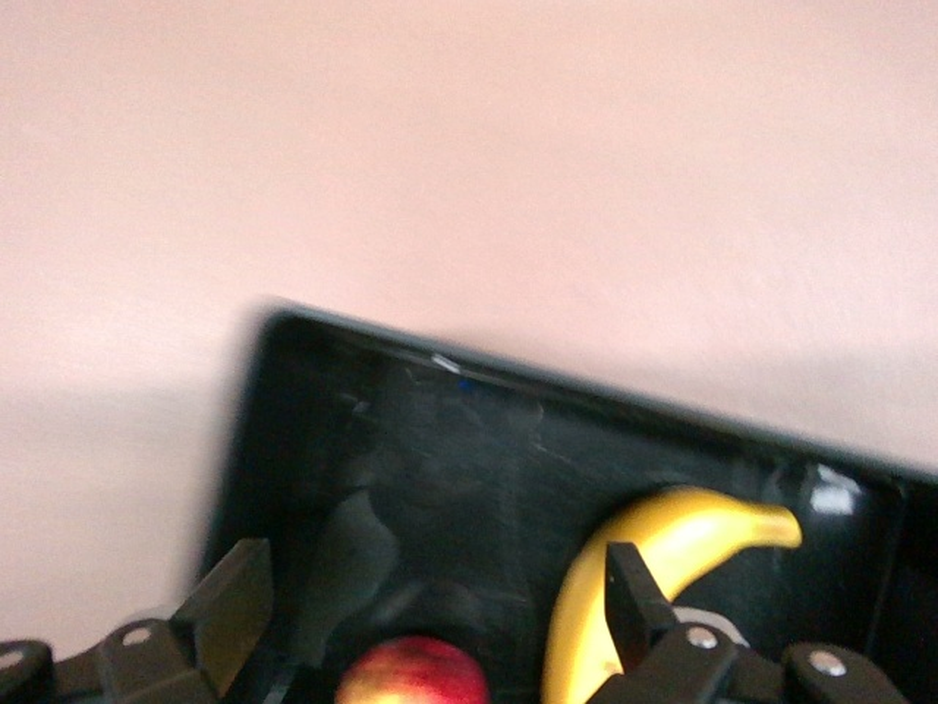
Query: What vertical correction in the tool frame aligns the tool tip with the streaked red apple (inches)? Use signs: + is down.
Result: 3.1
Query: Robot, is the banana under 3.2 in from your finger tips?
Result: no
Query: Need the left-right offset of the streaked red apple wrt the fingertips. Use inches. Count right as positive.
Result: -0.6
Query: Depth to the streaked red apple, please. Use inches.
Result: 9.6
